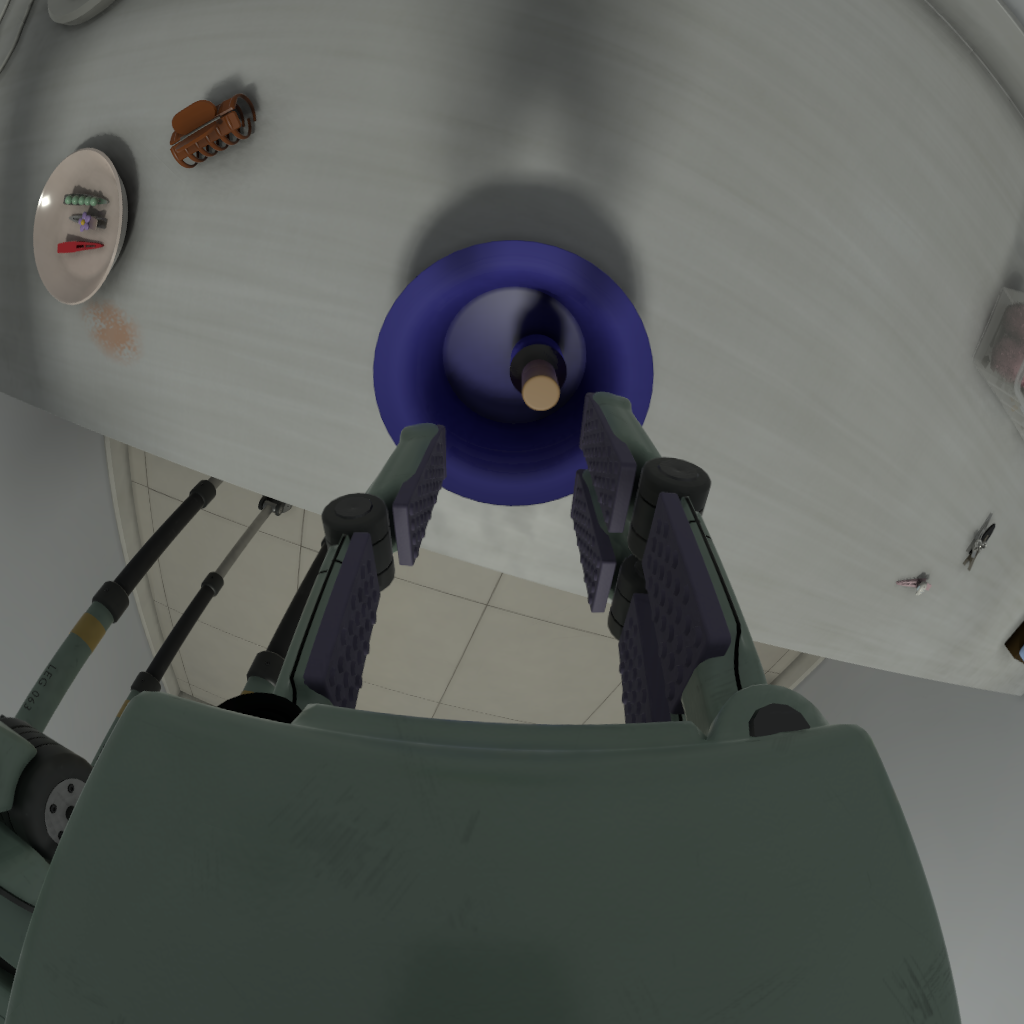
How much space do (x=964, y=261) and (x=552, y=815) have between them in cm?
43.4

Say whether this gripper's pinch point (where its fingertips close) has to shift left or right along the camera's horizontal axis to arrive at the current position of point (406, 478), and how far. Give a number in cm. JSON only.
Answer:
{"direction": "left", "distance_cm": 2.5}

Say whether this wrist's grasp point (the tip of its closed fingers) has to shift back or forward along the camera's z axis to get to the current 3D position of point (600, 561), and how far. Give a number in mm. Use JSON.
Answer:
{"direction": "back", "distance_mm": 21}

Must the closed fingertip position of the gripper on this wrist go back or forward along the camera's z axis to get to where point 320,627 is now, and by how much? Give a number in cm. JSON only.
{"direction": "back", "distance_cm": 6.2}

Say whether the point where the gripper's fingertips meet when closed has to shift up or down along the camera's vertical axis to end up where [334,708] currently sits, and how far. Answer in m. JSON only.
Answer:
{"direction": "down", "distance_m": 0.030}

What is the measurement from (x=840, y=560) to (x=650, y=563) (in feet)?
1.223

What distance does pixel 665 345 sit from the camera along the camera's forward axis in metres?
0.253

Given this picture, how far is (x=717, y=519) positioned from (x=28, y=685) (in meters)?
1.694

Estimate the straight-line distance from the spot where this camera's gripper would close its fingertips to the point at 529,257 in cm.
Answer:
11.4

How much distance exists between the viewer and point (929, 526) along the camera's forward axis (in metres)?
0.319

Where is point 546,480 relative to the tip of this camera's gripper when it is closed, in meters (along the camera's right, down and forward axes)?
(0.019, -0.008, 0.112)

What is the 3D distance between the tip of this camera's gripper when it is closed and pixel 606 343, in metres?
0.121

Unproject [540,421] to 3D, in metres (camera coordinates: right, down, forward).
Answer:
(0.017, -0.055, 0.276)

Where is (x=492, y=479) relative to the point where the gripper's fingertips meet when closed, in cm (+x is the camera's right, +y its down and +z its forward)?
(-1.0, -0.8, 11.4)

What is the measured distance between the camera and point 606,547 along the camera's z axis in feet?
0.368

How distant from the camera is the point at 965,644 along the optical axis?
0.433 meters

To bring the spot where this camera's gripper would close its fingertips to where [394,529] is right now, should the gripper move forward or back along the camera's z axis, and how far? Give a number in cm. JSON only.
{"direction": "back", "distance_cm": 1.9}

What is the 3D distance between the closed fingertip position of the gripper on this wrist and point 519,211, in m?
0.176

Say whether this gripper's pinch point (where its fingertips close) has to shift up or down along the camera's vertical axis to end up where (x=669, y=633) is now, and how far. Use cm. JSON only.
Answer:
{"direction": "down", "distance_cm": 2.8}

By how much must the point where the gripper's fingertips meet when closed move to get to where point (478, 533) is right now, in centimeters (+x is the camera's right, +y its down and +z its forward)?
(-2.4, 2.4, 19.9)
